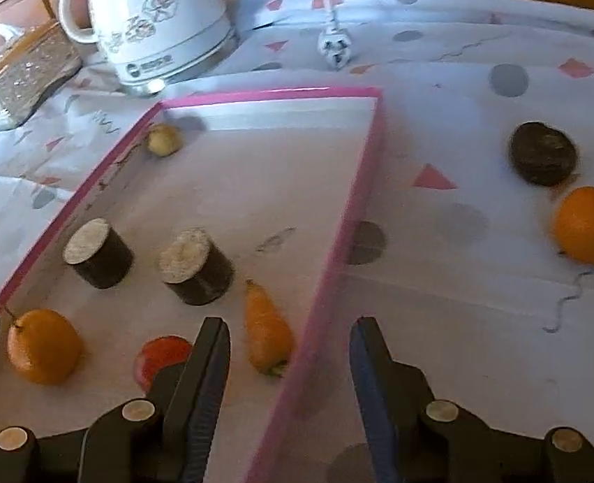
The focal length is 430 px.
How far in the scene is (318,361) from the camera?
0.183 meters

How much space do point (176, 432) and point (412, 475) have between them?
0.045 m

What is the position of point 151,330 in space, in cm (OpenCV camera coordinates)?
(-7.5, 4.7, 21.1)

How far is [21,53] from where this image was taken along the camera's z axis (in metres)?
0.481

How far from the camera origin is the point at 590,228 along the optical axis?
0.553ft

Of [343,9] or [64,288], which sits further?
[343,9]

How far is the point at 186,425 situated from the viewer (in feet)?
0.252

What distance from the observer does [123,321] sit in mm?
218

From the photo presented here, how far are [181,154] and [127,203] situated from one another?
5.8 centimetres

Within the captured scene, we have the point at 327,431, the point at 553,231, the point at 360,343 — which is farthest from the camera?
the point at 553,231

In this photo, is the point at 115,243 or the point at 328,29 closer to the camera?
the point at 115,243

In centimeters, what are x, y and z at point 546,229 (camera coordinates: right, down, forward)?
(13.4, -0.4, 20.3)

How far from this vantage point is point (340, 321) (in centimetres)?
19.4

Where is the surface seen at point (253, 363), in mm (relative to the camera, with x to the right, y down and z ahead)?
(-18, 51, 175)

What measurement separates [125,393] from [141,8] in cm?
35.3

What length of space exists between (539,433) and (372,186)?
0.531 ft

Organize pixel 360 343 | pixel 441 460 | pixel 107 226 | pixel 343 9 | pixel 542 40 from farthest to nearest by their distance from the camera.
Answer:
pixel 343 9 → pixel 542 40 → pixel 107 226 → pixel 360 343 → pixel 441 460

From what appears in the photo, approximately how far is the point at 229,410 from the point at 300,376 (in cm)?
3.9

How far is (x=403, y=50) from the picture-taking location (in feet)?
1.170

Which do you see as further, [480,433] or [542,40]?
[542,40]

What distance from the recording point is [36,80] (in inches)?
20.25

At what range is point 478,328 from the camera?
17.7 centimetres

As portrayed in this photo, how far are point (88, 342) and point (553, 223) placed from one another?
10.30 inches
